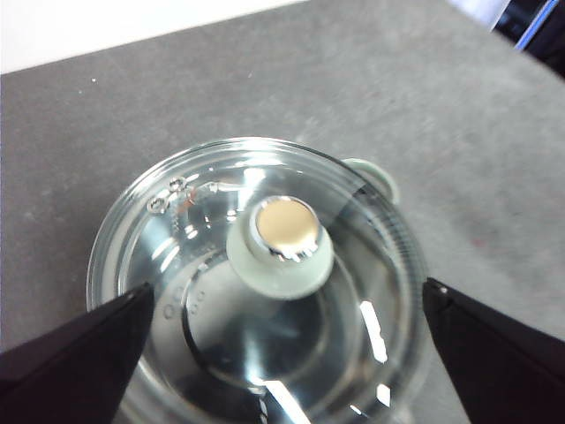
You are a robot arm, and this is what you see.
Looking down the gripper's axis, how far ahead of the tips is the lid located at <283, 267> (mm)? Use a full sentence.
Moving straight along its axis, the tool tip reaches the level of the lid located at <283, 267> after 104 millimeters.

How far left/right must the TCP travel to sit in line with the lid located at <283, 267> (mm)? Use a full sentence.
The lateral move that lines the hand up with the lid located at <283, 267> is 3 millimeters left.

